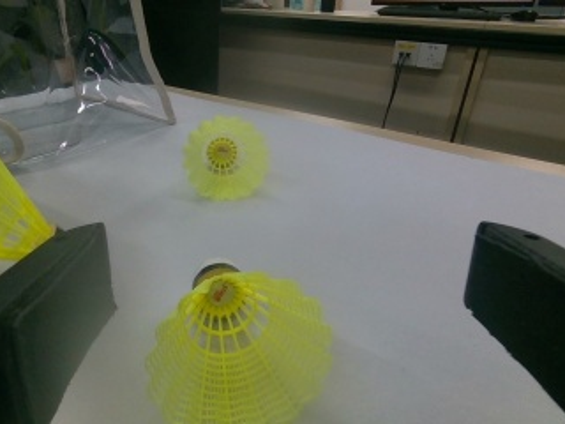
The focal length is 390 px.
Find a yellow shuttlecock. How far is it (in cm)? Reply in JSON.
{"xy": [226, 161], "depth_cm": 29.8}
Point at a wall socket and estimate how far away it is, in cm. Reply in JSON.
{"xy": [426, 53], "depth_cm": 126.8}
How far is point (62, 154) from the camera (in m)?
0.373
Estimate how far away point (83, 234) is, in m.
0.082
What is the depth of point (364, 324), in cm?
19.0
